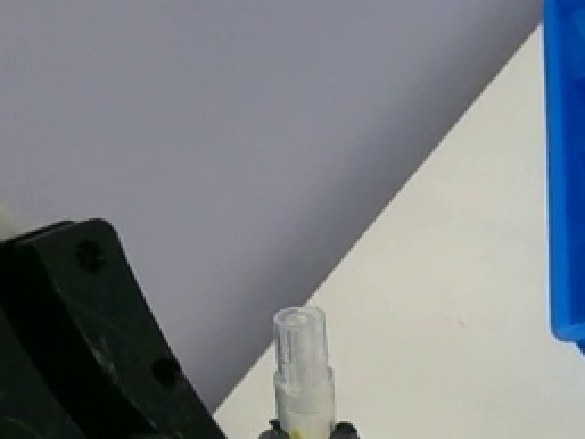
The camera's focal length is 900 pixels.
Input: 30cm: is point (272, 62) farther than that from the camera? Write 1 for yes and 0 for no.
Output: 1
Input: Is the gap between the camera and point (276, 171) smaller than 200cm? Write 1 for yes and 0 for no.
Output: 1
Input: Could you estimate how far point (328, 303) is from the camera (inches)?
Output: Approximately 29.3in.
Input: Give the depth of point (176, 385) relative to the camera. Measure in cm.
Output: 19.9cm from the camera.
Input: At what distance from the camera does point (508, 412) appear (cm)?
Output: Estimated at 53.0cm.
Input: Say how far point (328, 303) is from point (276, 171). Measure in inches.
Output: approx 5.0in
